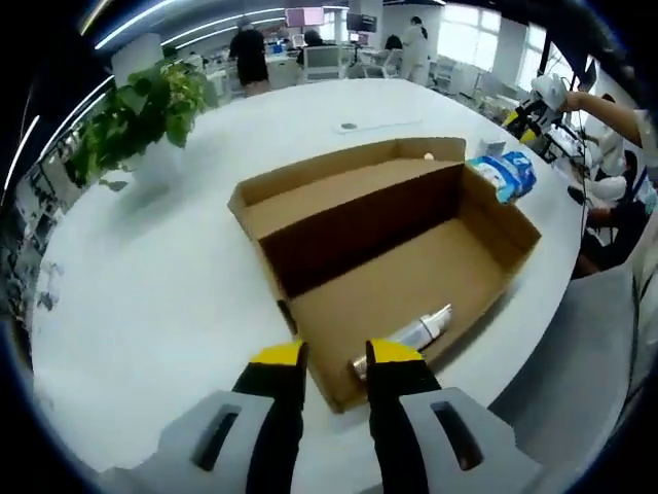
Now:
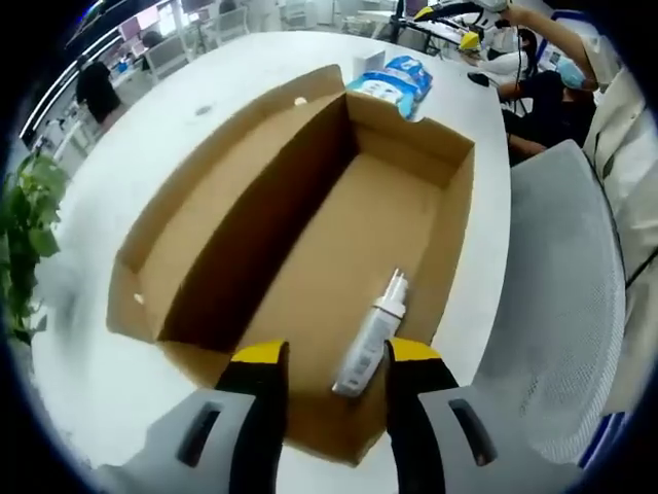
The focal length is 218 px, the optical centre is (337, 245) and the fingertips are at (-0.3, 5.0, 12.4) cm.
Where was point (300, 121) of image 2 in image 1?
[421, 170]
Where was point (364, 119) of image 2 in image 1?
[469, 190]
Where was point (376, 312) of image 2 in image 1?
[420, 325]
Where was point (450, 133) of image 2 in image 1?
[527, 222]
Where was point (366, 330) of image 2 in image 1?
[404, 335]
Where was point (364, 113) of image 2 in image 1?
[471, 185]
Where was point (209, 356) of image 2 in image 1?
[276, 286]
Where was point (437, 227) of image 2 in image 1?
[488, 290]
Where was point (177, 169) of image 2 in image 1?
[316, 158]
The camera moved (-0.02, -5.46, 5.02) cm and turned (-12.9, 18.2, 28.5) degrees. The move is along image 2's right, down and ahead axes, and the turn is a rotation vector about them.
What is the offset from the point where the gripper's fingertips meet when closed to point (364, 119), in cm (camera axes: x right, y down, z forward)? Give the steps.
In image 1: (469, 190)
Lens distortion: too large to triangulate
Depth ≈ 22.1 cm
Right of the camera ≈ 3.2 cm
Down from the camera ≈ -14.5 cm
Offset = (right, down, depth) - fingertips = (3.2, -14.5, 22.1) - (-0.3, 5.0, 12.4) = (3.5, -19.5, 9.7) cm
Is that point where the fingertips would close? no
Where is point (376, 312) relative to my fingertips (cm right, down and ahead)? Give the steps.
In image 1: (420, 325)
Lens distortion: small
Without the rotation = (420, 325) rotated by (12.9, -18.2, -28.5) degrees = (361, 243)
Shift in y = 243 - 312 = -69 px
Pixels from centre = 243 - 245 = -2 px
Depth = (focal length · move down - pixels from centre · move ahead) / shift = (218 · (-5.46) - (-2) · 5.02) / (-69) = (-1190.28 - (-10.04)) / (-69) = -1180.24 / (-69) = 17.1 cm
Right of the camera ≈ 3.3 cm
Down from the camera ≈ 5.5 cm
Offset = (right, down, depth) - fingertips = (3.3, 5.5, 17.1) - (-0.3, 5.0, 12.4) = (3.6, 0.5, 4.7) cm
Is that point where the fingertips would close? no
